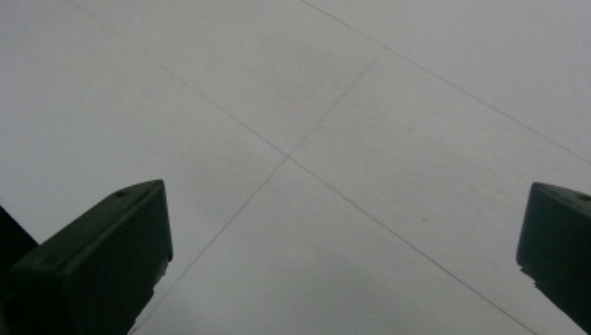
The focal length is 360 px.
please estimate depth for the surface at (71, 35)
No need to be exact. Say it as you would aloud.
Twenty-three centimetres.
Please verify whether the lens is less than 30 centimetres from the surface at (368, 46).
Yes.
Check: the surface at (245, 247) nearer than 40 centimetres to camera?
Yes.
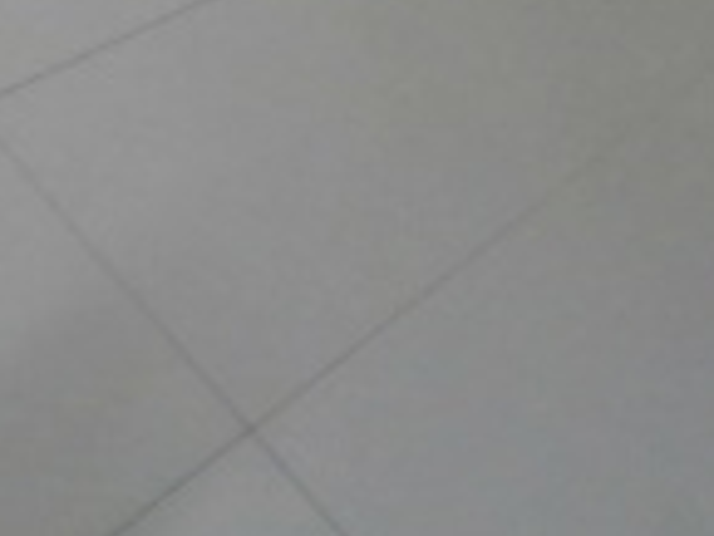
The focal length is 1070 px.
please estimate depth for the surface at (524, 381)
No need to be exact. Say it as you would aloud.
Twenty-four centimetres.
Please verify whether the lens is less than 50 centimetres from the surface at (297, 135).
Yes.
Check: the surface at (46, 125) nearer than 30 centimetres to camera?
Yes.
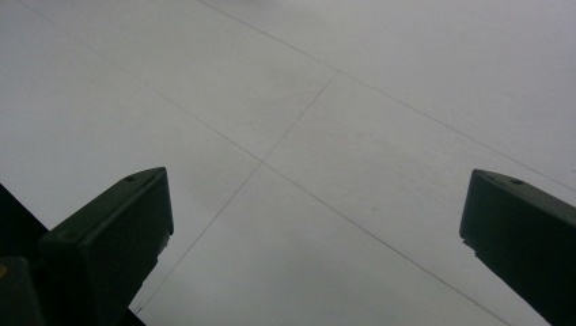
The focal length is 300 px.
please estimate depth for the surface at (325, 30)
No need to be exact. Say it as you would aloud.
Twenty-four centimetres.
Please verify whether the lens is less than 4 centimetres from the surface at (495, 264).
No.
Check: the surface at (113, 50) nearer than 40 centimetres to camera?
Yes.
